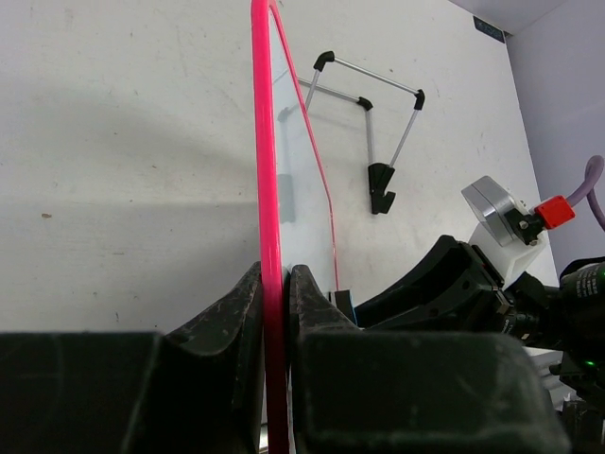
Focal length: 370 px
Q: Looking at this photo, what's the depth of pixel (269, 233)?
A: 121 mm
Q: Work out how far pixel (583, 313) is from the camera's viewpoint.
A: 277 mm
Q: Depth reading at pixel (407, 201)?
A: 557 mm
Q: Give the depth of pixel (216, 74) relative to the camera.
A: 436 mm
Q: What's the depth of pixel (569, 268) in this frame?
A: 319 mm
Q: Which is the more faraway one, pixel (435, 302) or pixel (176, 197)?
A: pixel (176, 197)
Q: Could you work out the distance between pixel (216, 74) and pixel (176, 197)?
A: 163 mm
